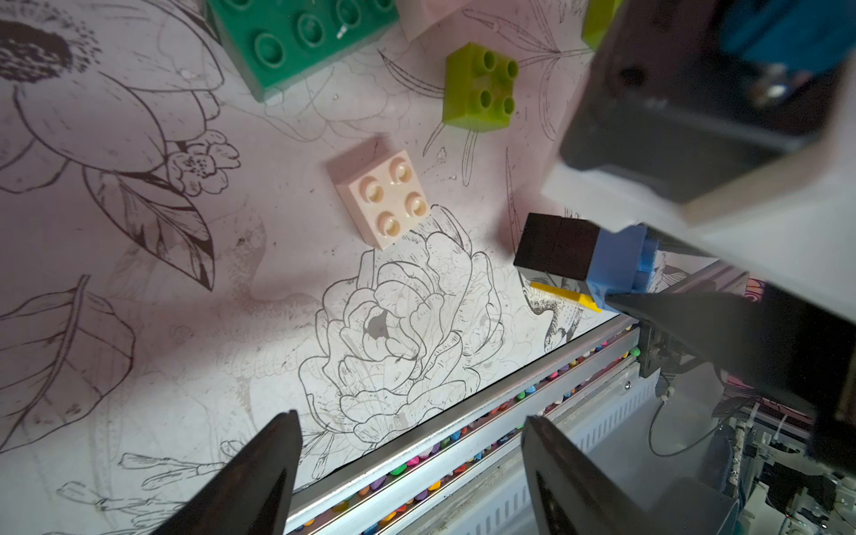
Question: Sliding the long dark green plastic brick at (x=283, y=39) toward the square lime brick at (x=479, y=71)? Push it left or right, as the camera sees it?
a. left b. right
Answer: b. right

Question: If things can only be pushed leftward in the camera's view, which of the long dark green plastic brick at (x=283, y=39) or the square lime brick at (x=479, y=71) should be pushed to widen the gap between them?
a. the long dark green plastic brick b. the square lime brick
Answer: a. the long dark green plastic brick

